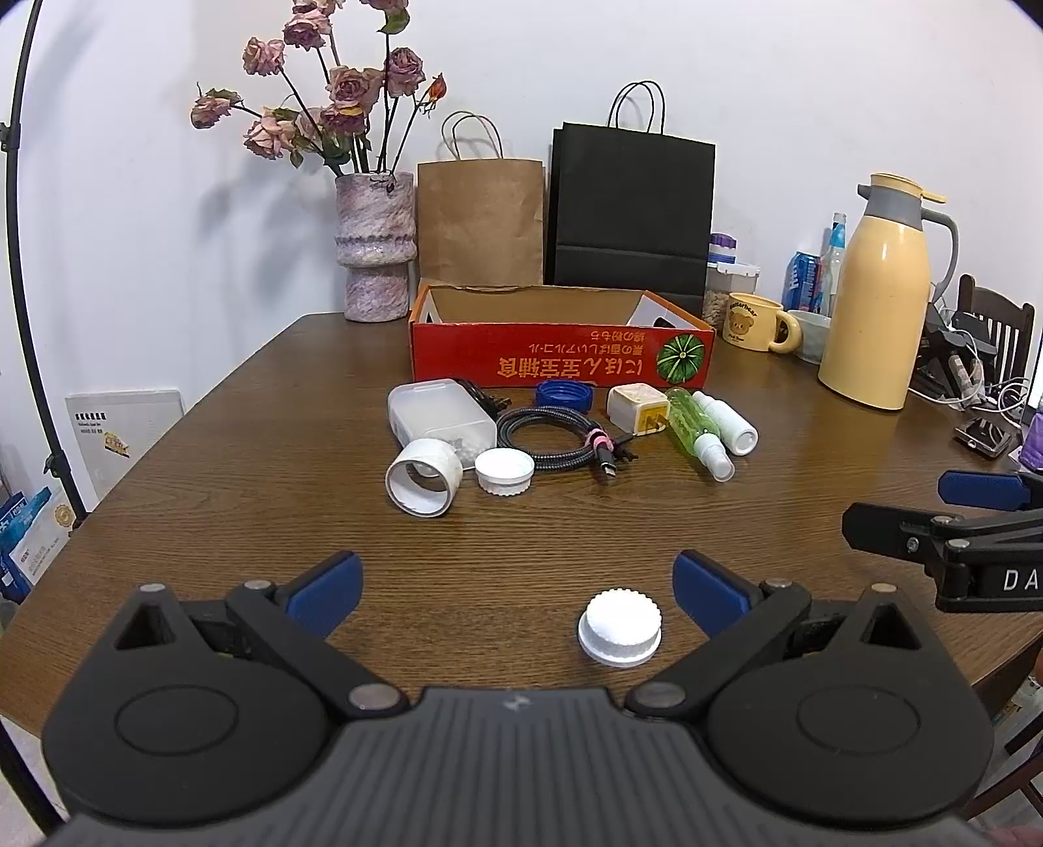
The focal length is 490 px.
Of the blue cap at (564,395) and the white ribbed cap at (620,627), which sits deeper in the scene? blue cap
For this image, determine the depth of the red cardboard box. Measure in mm. Digits only. 496
Find which of the wooden counter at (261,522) and the cream charger plug lies farther from the camera. cream charger plug
What distance separates the green spray bottle at (698,434) from the camera? Measure in mm. Digits only. 380
how far the cream charger plug at (639,408) from the red cardboard box at (561,356)
Measure in mm. Digits only. 122
What's the z-distance of the small white bottle at (727,421) from the camera? Measure in mm. Digits only. 402
